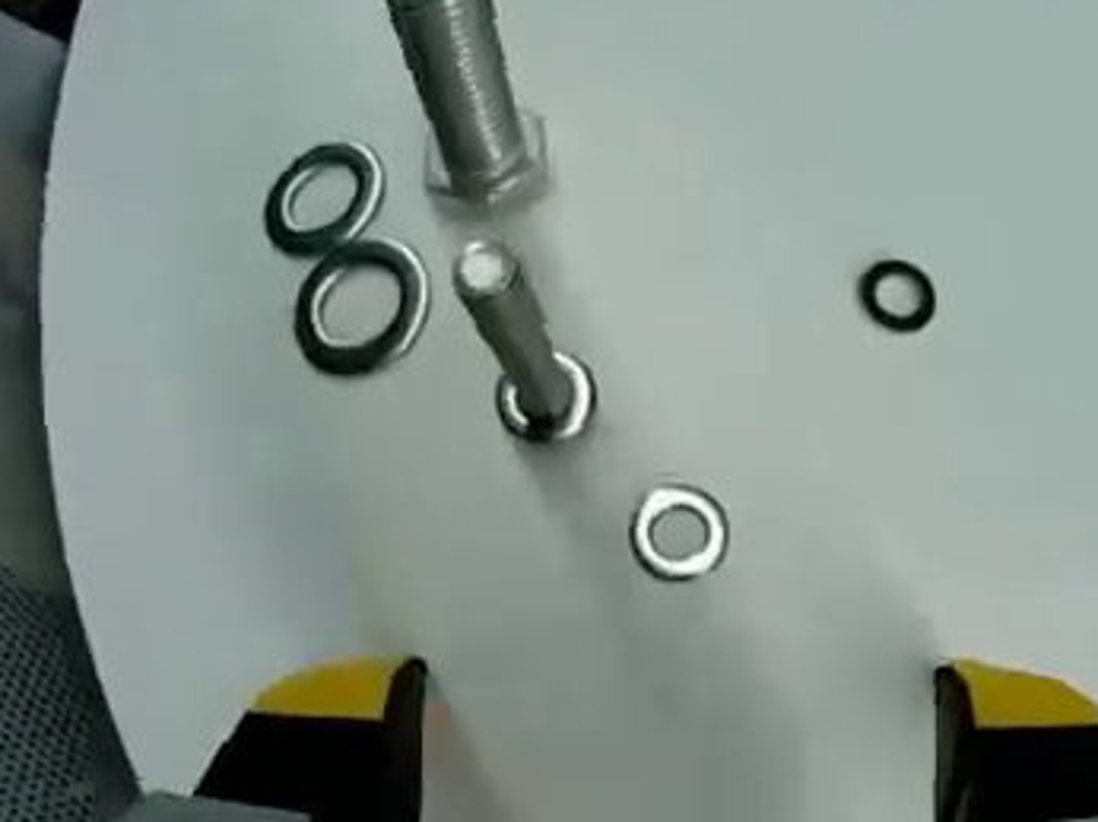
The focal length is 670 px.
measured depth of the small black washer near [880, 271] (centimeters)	15.3
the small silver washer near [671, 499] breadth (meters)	0.019
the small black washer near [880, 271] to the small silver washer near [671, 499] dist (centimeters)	7.4
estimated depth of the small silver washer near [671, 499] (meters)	0.135
